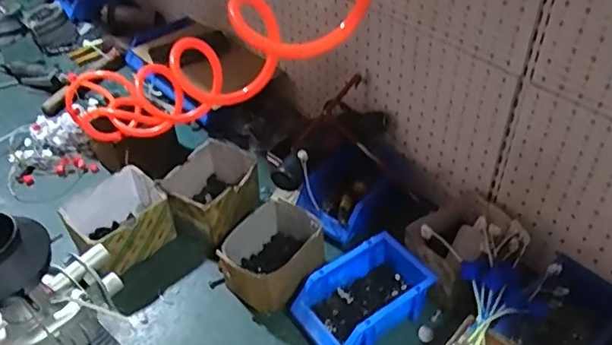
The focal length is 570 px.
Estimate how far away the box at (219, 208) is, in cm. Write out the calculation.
Edge pixels: (179, 220), (248, 152)
Real size ≈ 17.0 cm
Apparent size = √((248 − 179)² + (220 − 152)²) = 97 px
Depth = focal length × real size ÷ apparent size = 570 × 17.0 ÷ 97 = 99.9 cm
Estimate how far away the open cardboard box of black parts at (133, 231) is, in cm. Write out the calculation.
Edge pixels: (77, 249), (165, 194)
Real size ≈ 17.5 cm
Apparent size = √((165 − 77)² + (249 − 194)²) = 104 px
Depth = focal length × real size ÷ apparent size = 570 × 17.5 ÷ 104 = 95.9 cm
